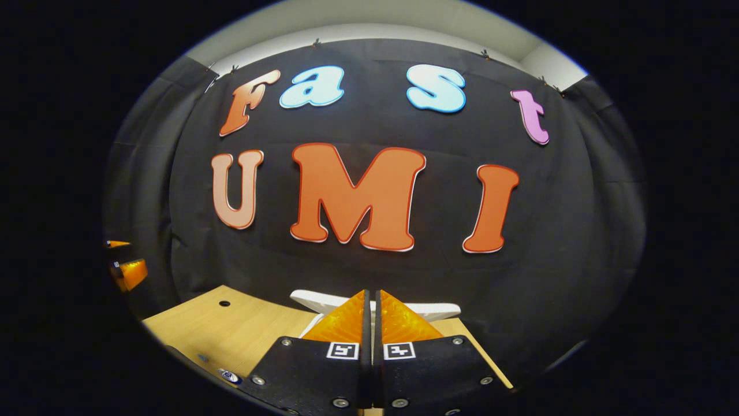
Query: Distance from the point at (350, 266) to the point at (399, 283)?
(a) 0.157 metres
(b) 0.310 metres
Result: (a) 0.157 metres
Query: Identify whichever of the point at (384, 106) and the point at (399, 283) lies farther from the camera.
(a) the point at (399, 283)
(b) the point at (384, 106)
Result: (a) the point at (399, 283)
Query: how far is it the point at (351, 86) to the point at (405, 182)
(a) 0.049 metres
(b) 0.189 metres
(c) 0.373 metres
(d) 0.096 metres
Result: (c) 0.373 metres
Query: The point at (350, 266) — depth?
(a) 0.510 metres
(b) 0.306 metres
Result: (a) 0.510 metres
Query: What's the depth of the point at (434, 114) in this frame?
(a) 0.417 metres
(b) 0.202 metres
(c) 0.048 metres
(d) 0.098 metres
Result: (a) 0.417 metres
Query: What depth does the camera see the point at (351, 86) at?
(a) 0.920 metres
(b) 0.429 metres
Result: (b) 0.429 metres
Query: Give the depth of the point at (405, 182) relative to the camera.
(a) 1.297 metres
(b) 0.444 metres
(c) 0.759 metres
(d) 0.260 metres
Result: (b) 0.444 metres
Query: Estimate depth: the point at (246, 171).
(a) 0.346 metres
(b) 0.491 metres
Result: (b) 0.491 metres
